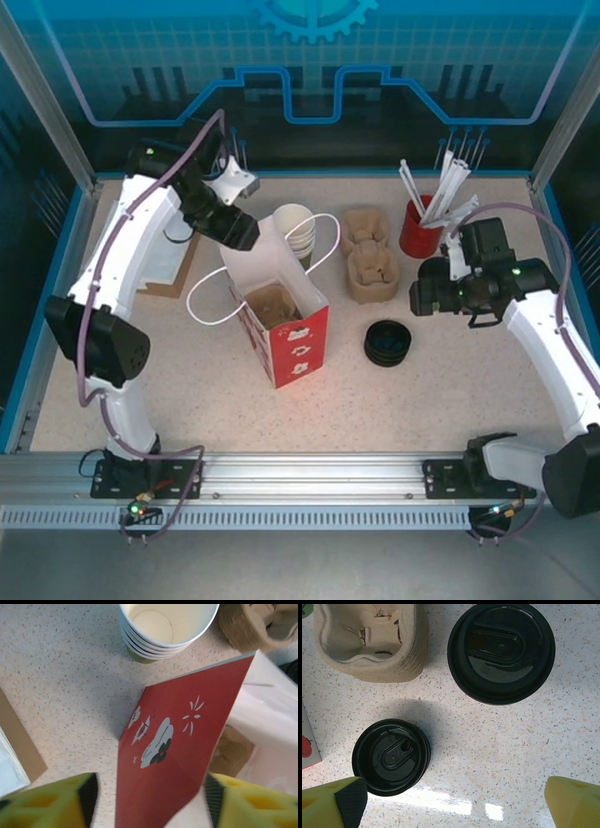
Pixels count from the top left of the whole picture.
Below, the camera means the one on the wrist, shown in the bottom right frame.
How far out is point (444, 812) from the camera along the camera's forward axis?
0.265 meters

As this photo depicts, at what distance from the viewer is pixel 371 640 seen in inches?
8.54

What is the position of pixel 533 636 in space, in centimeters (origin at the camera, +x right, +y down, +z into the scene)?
(6.3, -6.2, 13.8)

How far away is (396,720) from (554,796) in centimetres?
18.5

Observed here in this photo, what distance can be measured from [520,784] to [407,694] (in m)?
0.207

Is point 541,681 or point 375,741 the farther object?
point 375,741

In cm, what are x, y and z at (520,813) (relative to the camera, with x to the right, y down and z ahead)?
(9.7, 13.4, 25.5)

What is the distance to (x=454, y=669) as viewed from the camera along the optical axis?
154 mm

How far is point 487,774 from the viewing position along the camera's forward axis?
0.853ft

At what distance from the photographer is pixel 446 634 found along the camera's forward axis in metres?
0.267

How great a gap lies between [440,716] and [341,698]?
0.159 m

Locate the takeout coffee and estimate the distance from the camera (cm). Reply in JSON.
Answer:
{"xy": [501, 650], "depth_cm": 14.1}

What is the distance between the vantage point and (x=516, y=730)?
0.256 m

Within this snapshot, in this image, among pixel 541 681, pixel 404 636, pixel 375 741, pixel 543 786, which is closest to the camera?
pixel 541 681

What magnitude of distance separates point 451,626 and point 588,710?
0.744 ft

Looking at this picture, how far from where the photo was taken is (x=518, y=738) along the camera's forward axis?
256 mm

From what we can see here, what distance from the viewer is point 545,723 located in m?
0.253

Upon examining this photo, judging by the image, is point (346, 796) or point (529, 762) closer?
point (346, 796)
